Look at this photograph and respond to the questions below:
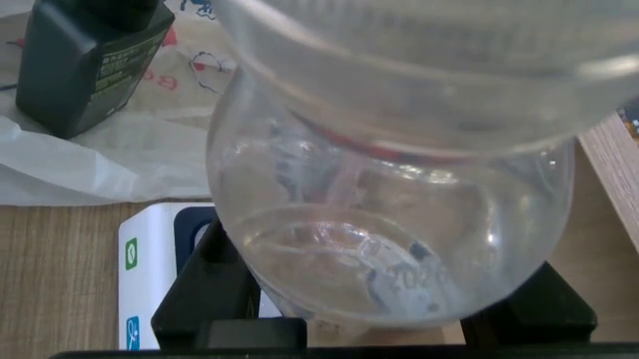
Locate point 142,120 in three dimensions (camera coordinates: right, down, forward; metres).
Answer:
(-0.140, -0.046, 0.258)

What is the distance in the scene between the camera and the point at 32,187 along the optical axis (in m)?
0.183

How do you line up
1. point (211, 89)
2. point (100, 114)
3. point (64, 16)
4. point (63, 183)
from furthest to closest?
point (211, 89) > point (100, 114) > point (63, 183) > point (64, 16)

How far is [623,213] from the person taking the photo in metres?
0.214

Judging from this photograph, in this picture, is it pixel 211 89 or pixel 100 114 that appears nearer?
pixel 100 114

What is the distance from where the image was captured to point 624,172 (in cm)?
21.5

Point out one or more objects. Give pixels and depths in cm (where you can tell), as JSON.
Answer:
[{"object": "scanner", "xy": [164, 274], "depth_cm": 18.0}, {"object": "bottle", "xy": [400, 189]}]

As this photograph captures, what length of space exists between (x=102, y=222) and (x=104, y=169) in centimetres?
4.6

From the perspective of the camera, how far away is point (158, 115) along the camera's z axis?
0.269m

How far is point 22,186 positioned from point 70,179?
2.8 centimetres

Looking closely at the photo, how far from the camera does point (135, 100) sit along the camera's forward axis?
0.261 metres

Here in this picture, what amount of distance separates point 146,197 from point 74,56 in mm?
89

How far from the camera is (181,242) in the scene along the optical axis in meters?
0.189

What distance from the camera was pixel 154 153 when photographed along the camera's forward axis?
0.247 meters

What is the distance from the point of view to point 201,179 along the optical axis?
0.222 meters

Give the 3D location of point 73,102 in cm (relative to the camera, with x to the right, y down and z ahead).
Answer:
(-14.0, -4.4, 18.5)

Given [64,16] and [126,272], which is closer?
[64,16]

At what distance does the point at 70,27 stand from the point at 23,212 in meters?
0.116
